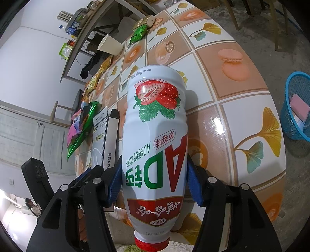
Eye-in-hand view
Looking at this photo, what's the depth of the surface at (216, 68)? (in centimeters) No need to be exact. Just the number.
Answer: 12
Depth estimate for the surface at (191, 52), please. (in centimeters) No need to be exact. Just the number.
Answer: 15
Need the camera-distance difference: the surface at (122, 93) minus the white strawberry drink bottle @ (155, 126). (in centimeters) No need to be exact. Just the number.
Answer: 17
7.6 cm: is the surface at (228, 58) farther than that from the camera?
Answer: yes
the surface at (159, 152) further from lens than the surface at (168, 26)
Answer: no
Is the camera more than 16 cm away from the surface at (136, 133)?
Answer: no
